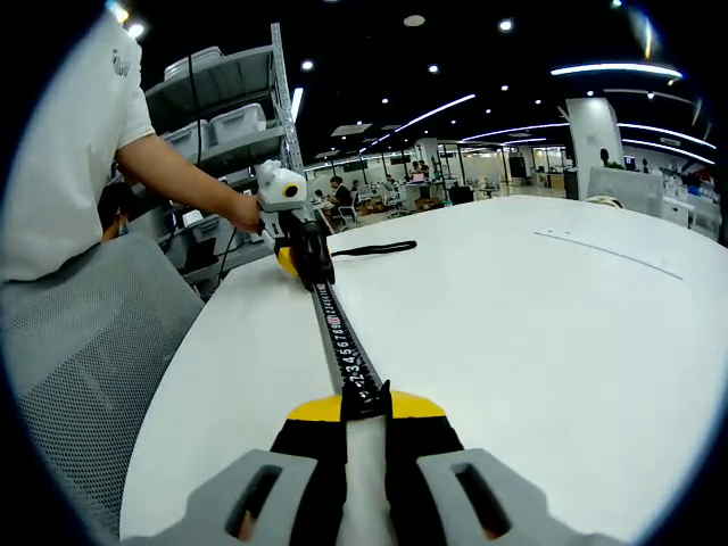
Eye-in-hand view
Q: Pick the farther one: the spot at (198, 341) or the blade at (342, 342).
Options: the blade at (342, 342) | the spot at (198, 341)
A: the spot at (198, 341)
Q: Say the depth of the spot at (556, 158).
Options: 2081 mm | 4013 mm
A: 4013 mm
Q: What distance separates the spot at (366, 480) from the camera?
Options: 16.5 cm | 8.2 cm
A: 8.2 cm
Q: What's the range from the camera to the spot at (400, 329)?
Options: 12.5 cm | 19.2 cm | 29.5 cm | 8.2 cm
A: 19.2 cm
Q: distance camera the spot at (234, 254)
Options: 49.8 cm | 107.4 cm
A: 107.4 cm
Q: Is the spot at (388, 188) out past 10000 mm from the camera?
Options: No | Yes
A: No
